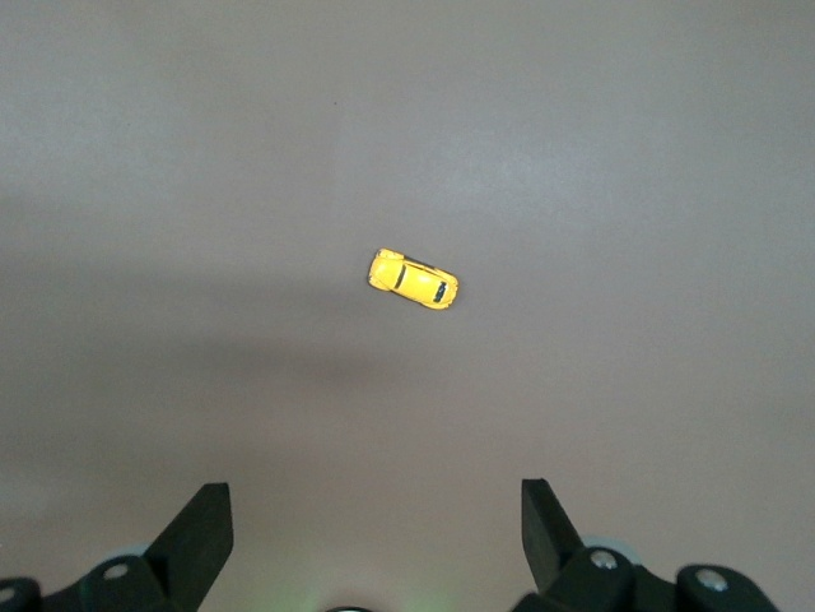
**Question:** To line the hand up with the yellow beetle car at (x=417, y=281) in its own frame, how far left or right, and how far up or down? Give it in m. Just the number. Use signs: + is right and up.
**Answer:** 0.022, 0.043

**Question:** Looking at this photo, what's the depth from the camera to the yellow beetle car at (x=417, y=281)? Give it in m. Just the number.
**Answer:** 0.568

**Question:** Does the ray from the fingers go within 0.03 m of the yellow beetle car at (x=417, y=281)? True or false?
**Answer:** False.

